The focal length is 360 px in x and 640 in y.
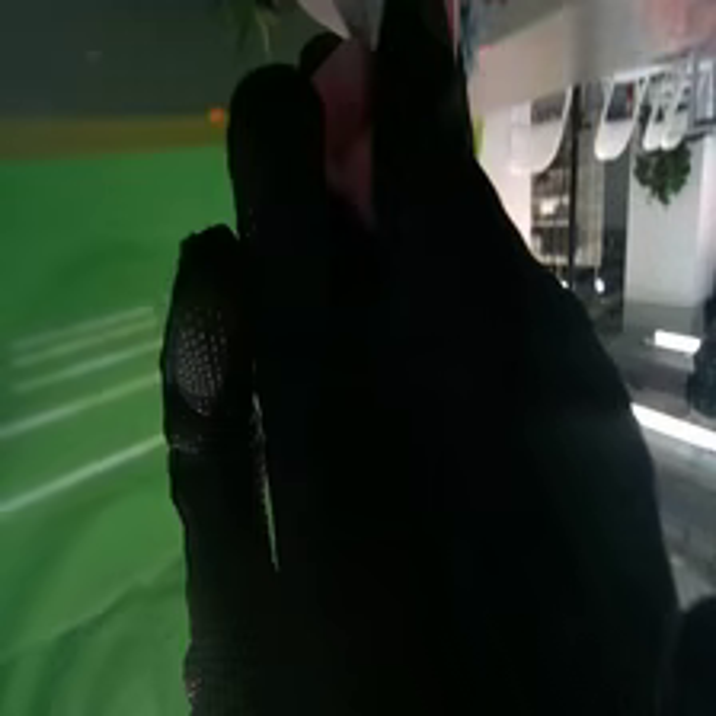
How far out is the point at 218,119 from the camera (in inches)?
11.17

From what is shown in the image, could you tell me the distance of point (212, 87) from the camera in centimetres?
23.6

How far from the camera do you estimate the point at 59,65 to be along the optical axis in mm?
180

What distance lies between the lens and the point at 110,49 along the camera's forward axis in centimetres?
17.9

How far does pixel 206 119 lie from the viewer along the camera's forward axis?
0.277 m
